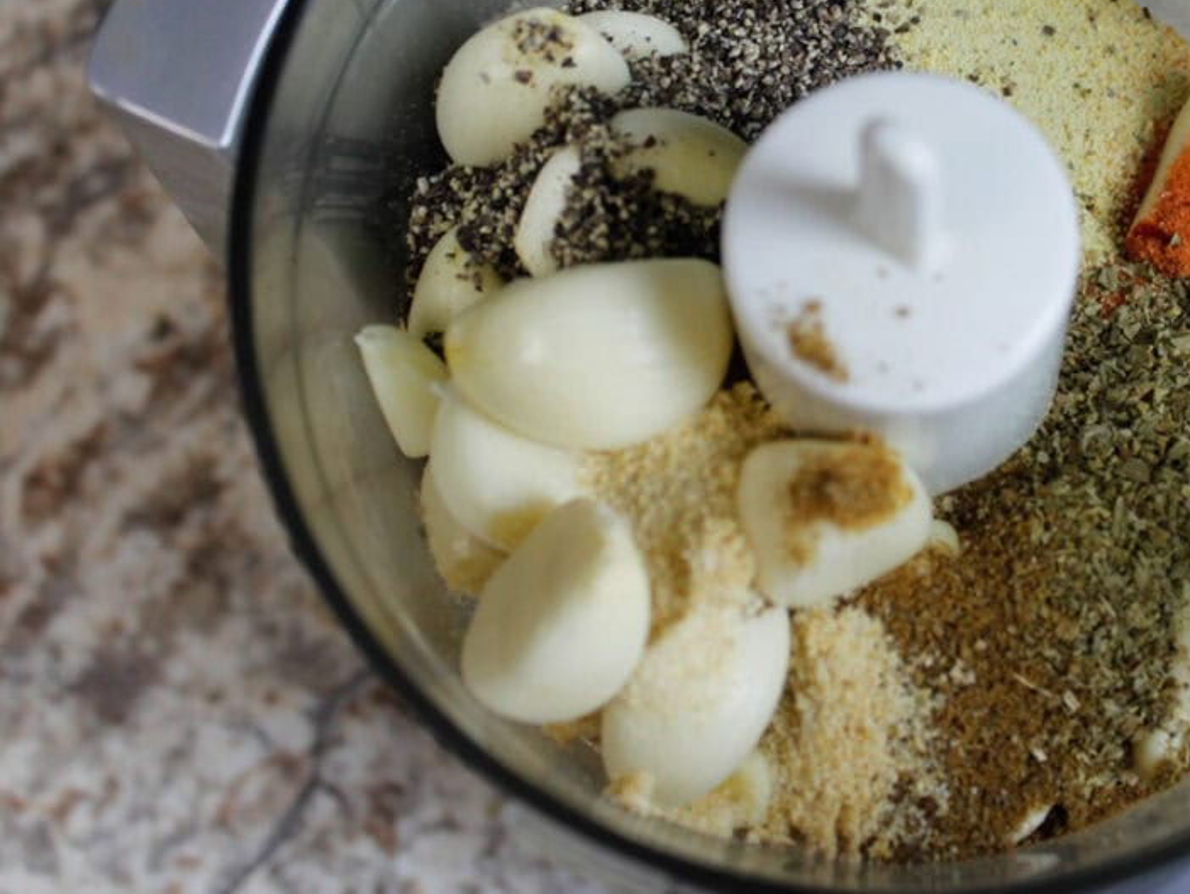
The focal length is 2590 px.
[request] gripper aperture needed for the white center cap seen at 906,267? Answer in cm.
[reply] 3.9 centimeters.
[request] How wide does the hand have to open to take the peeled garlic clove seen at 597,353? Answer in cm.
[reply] 1.8 centimeters.
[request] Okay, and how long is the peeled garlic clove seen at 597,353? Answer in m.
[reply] 0.027 meters.
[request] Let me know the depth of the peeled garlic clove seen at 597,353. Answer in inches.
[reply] 9.7 inches.
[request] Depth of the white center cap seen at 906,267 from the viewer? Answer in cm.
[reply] 24.1 centimeters.
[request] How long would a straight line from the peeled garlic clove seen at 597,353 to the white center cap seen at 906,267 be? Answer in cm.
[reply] 3.1 centimeters.
